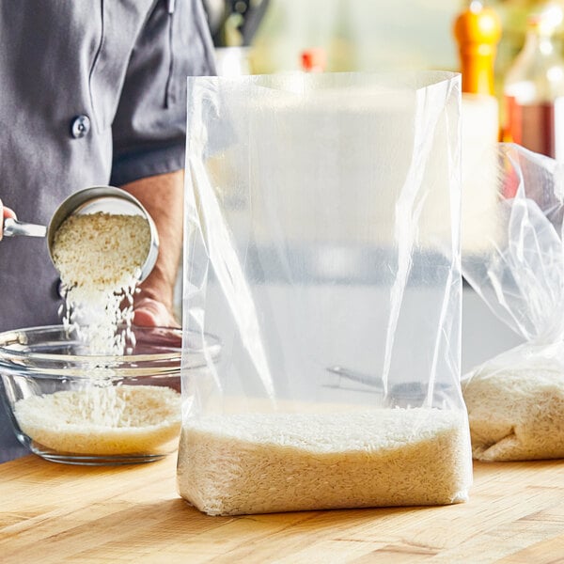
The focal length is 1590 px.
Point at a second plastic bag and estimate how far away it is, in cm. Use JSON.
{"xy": [324, 294], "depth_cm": 122.3}
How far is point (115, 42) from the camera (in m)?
1.631
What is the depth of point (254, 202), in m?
1.226
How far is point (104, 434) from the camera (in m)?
1.320
